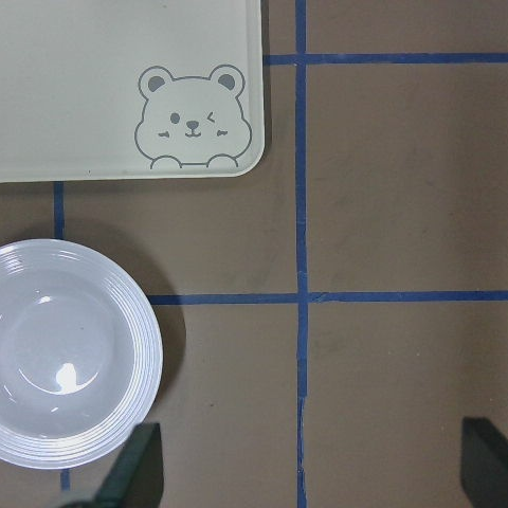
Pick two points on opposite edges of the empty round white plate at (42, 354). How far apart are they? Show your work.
Actual size ≈ 22.4 cm
Edges: (47, 239), (47, 469)
Apparent size = 469 − 239 = 230 px
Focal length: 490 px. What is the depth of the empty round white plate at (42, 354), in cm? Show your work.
Depth = focal length × actual size ÷ apparent size = 490 × 22.4 ÷ 230 = 47.7 cm
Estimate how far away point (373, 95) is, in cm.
49.3
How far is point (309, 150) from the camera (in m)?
0.495
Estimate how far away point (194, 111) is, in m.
0.490
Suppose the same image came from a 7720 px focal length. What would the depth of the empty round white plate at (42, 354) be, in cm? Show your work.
Depth = focal length × actual size ÷ apparent size = 7720 × 22.4 ÷ 230 = 751.9 cm
